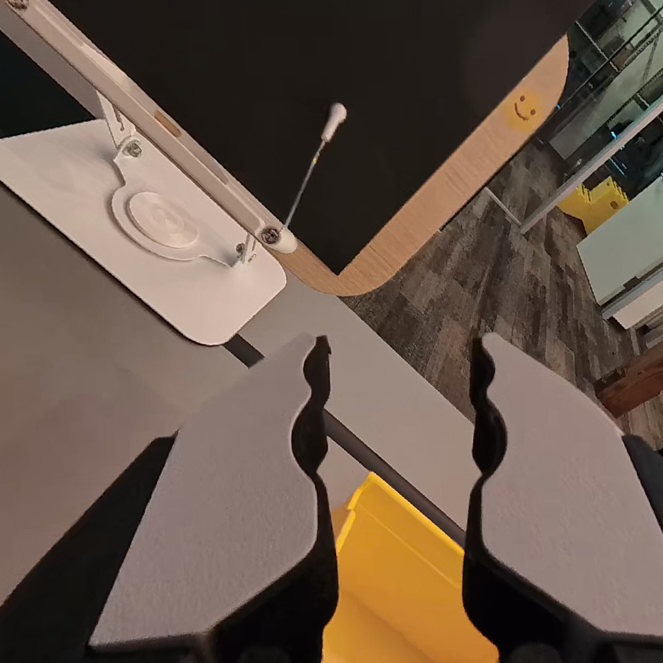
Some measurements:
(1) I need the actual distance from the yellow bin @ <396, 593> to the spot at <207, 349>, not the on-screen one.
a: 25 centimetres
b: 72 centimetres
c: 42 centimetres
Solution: a
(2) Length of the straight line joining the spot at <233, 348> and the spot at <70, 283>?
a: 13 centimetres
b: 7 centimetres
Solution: a
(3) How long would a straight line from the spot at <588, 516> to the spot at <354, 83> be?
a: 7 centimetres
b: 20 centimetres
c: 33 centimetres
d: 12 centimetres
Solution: c
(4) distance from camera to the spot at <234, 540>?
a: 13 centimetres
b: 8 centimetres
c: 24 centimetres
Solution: b
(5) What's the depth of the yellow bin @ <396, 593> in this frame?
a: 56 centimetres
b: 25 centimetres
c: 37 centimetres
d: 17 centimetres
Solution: c
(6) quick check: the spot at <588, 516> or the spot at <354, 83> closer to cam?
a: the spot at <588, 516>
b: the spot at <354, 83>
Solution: a
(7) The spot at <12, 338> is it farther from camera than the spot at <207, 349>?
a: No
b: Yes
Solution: a
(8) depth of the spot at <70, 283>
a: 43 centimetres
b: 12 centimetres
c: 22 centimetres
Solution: a
